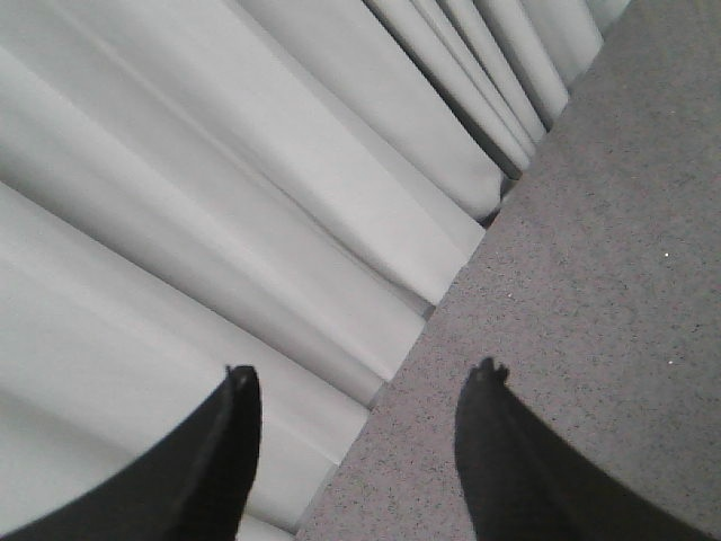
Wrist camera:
Q1. The surface at (254, 131) — depth? Give it in inches.
A1. Approx. 22 inches

Q2. Which has the lower depth value, the surface at (88, 459) or the surface at (383, 312)?
A2. The surface at (88, 459)

Q3. how far between the surface at (608, 267) and the surface at (338, 230)
Give it in inches.
A3. Approx. 12 inches

Q4. Compare the depth of the surface at (427, 298) and the surface at (608, 267). Which is farther?
A4. The surface at (427, 298)

